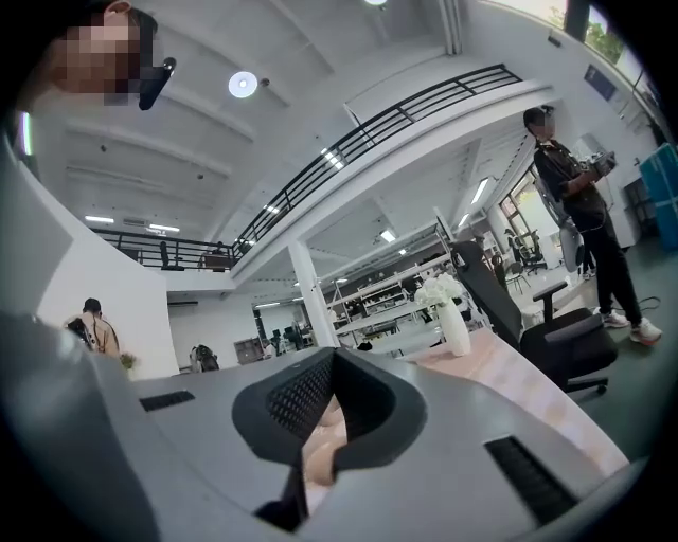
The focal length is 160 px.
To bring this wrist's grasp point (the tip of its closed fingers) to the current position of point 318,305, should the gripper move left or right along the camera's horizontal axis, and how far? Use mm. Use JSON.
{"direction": "left", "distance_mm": 271}

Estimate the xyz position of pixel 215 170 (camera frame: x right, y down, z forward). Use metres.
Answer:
(-3.853, -3.095, 3.902)

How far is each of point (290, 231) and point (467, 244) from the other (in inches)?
100.27

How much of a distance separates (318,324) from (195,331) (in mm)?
3857

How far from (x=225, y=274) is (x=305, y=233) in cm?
279.5

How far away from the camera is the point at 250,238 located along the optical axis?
4126mm

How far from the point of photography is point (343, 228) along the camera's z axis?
3372mm

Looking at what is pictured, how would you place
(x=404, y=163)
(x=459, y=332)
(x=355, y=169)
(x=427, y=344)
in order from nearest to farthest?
(x=459, y=332) → (x=404, y=163) → (x=355, y=169) → (x=427, y=344)

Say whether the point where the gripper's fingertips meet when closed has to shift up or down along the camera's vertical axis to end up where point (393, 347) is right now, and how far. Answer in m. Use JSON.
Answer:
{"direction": "down", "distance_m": 0.989}

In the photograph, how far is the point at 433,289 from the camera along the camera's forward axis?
42.5 centimetres

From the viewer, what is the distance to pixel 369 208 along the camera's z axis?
2908 mm

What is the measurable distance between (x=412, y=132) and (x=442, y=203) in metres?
2.463

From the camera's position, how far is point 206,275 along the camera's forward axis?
332.8 centimetres

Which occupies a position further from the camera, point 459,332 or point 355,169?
point 355,169

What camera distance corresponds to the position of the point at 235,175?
4.329 metres

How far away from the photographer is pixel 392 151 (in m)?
1.789

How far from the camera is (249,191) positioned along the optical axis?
3.981 m

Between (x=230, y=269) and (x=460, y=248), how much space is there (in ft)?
16.503

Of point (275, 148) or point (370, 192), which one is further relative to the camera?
point (275, 148)

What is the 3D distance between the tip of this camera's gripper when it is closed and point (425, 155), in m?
2.362

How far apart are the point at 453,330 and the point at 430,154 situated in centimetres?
216.9

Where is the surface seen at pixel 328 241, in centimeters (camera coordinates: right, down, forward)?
(-18.3, -62.5, 378.5)

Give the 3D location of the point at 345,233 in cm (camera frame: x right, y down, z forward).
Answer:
(21.5, -79.7, 362.8)

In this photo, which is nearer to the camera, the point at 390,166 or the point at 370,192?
the point at 390,166

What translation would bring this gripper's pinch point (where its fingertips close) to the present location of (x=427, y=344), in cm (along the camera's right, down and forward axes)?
(178.2, 144.8, 259.5)

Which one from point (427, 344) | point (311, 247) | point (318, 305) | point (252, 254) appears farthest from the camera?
point (311, 247)

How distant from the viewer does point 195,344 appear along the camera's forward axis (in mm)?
3216
